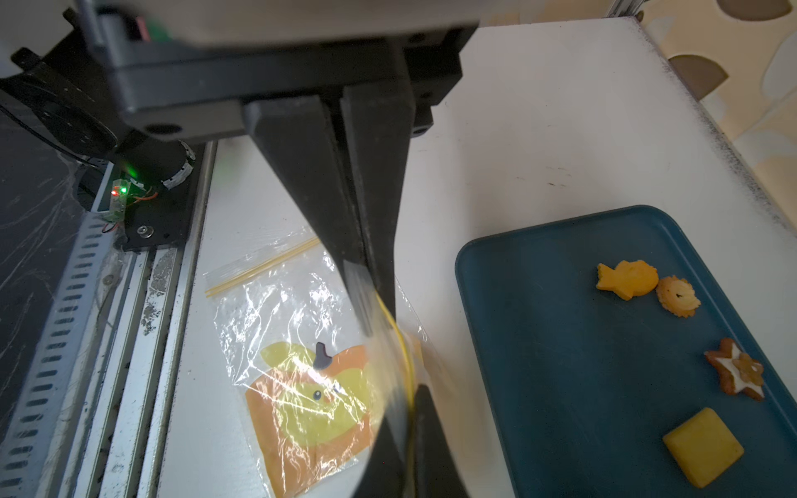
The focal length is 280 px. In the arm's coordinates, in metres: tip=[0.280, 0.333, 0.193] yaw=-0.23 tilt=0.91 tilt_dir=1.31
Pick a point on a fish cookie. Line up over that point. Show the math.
Fish cookie: at (632, 279)
Spot straight below the gripper: (397, 393)
Gap right in the picture ≈ 0.241 m
Gap up in the picture ≈ 0.102 m
Picture right, in the arm's axes = (cos(yaw), sin(yaw)) = (cos(-0.23), sin(-0.23)) = (0.974, -0.228)
Picture up, in the arm's axes = (-sin(yaw), cos(yaw)) = (0.228, 0.974)
Move = gap right × picture right + gap up × picture up = 0.241 × (0.974, -0.228) + 0.102 × (0.228, 0.974) = (0.258, 0.044) m
Goal = tip + move = (0.280, 0.333) + (0.258, 0.044) = (0.538, 0.377) m
Distance to move = √(0.258² + 0.044²) = 0.262 m
Lined up to begin with (within 0.02 m)? 0.262 ≥ 0.02, so no
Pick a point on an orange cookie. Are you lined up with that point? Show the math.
Orange cookie: at (734, 367)
Spot straight below the gripper: (397, 393)
Gap right in the picture ≈ 0.311 m
Gap up in the picture ≈ 0.023 m
Picture right, in the arm's axes = (cos(yaw), sin(yaw)) = (cos(-0.23), sin(-0.23)) = (0.974, -0.228)
Picture up, in the arm's axes = (-sin(yaw), cos(yaw)) = (0.228, 0.974)
Move = gap right × picture right + gap up × picture up = 0.311 × (0.974, -0.228) + 0.023 × (0.228, 0.974) = (0.308, -0.049) m
Goal = tip + move = (0.280, 0.333) + (0.308, -0.049) = (0.588, 0.284) m
Distance to move = √(0.308² + (-0.049)²) = 0.312 m
Lined up (within 0.02 m)? 0.312 ≥ 0.02, so no
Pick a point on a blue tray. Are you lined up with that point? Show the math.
Blue tray: at (599, 374)
Spot straight below the gripper: (397, 393)
Gap right in the picture ≈ 0.189 m
Gap up in the picture ≈ 0.017 m
Picture right, in the arm's axes = (cos(yaw), sin(yaw)) = (cos(-0.23), sin(-0.23)) = (0.974, -0.228)
Picture up, in the arm's axes = (-sin(yaw), cos(yaw)) = (0.228, 0.974)
Move = gap right × picture right + gap up × picture up = 0.189 × (0.974, -0.228) + 0.017 × (0.228, 0.974) = (0.188, -0.027) m
Goal = tip + move = (0.280, 0.333) + (0.188, -0.027) = (0.468, 0.306) m
Distance to move = √(0.188² + (-0.027)²) = 0.190 m
Lined up (within 0.02 m)? 0.190 ≥ 0.02, so no
